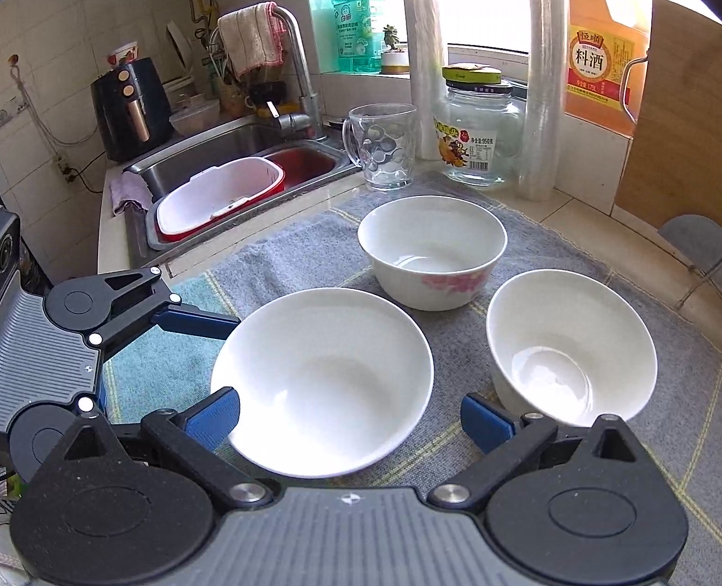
pixel (x=87, y=135) observed depth	111 cm
depth to pixel (x=70, y=373)	11 cm
pixel (x=117, y=105) z distance from camera	69 cm
distance between pixel (x=70, y=373) and pixel (x=117, y=105)	99 cm
measured depth of pixel (x=56, y=353)	12 cm
sensor-to-pixel (x=506, y=474) distance	6 cm
